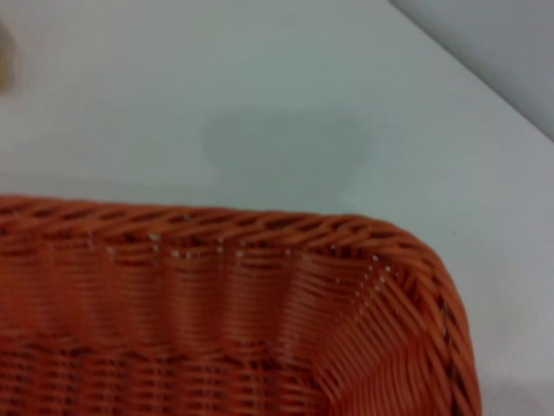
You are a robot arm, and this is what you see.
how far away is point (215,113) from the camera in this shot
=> The depth is 0.316 metres.
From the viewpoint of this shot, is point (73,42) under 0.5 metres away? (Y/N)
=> Y.
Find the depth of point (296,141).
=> I'd say 0.313 metres.
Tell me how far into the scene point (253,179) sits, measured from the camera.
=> Maybe 0.298 metres.
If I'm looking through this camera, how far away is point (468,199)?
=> 0.308 metres from the camera.
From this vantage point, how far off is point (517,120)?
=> Around 0.332 metres.
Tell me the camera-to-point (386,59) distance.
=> The depth is 0.348 metres.
